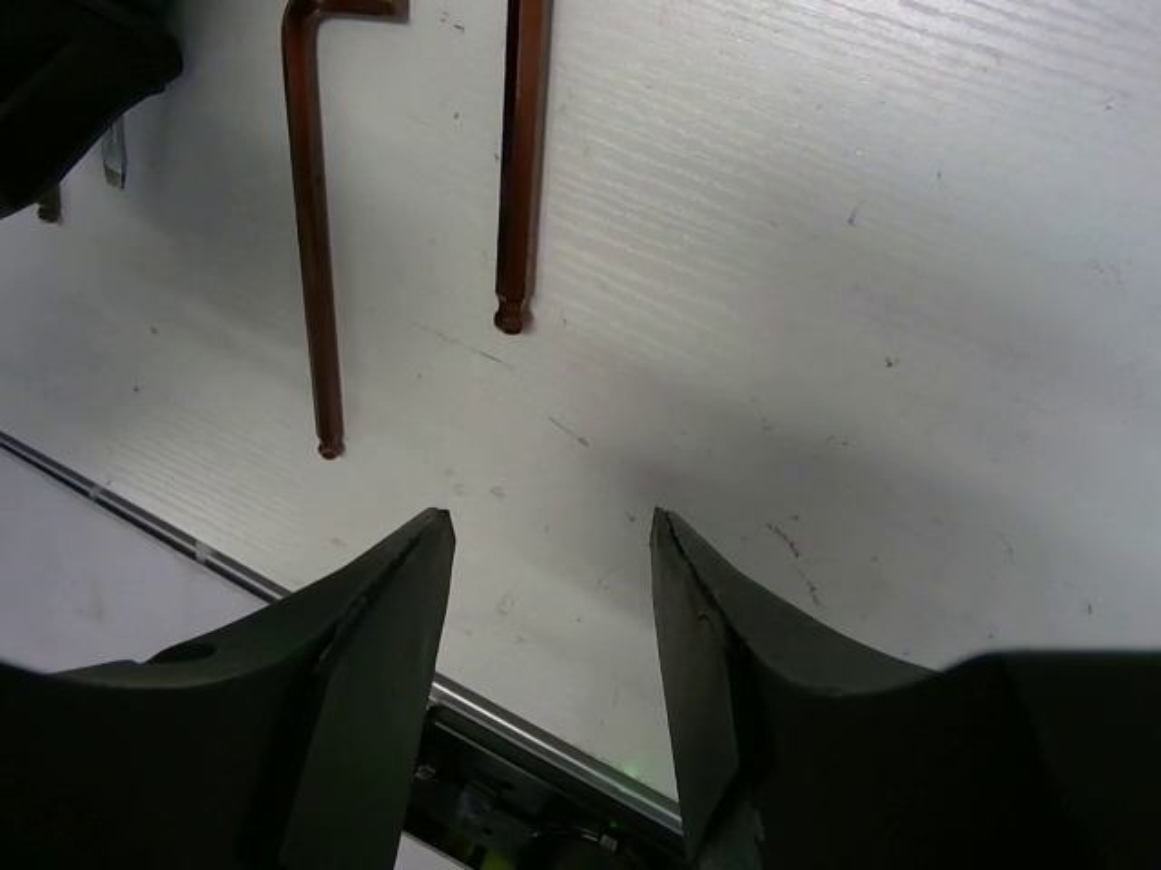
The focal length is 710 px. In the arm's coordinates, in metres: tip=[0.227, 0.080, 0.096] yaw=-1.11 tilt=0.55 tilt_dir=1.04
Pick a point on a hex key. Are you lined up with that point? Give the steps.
Hex key: at (530, 37)
Where the gripper would land: (652, 387)
Gap right in the picture: about -0.035 m
Gap up in the picture: about 0.098 m
Picture right, in the arm's axes = (cos(yaw), sin(yaw)) = (cos(-1.11), sin(-1.11)) = (0.445, -0.896)
Picture up, in the arm's axes = (-sin(yaw), cos(yaw)) = (0.896, 0.445)
Move = gap right * picture right + gap up * picture up = -0.035 * (0.445, -0.896) + 0.098 * (0.896, 0.445) = (0.072, 0.075) m
New position = tip + move = (0.227, 0.080) + (0.072, 0.075) = (0.299, 0.155) m
Length of the move = sqrt(0.072^2 + 0.075^2) = 0.104 m
Lined up (within 0.02 m)? 0.104 >= 0.02, so no
